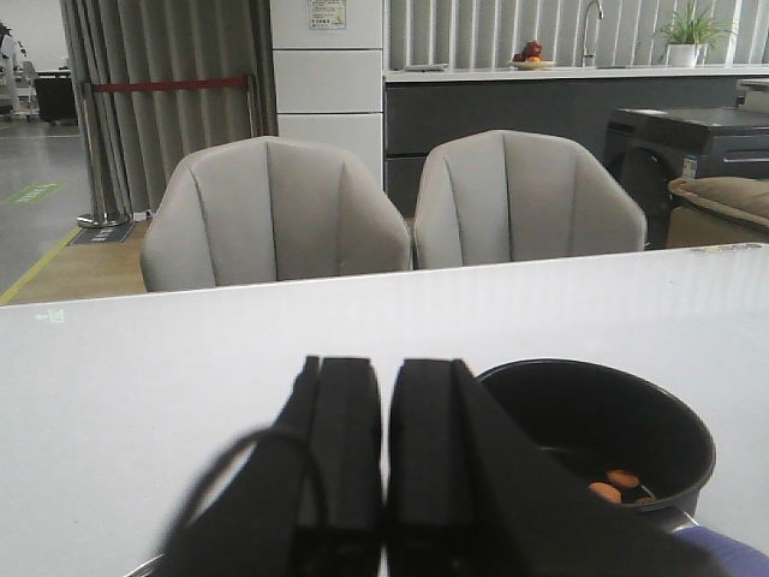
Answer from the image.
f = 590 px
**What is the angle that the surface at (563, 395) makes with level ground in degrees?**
Around 85°.

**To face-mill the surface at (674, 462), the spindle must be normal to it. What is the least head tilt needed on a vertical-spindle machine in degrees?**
Around 85°.

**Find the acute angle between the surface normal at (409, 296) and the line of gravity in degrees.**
Around 0°.

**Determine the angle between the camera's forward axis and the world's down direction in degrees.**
Around 67°.

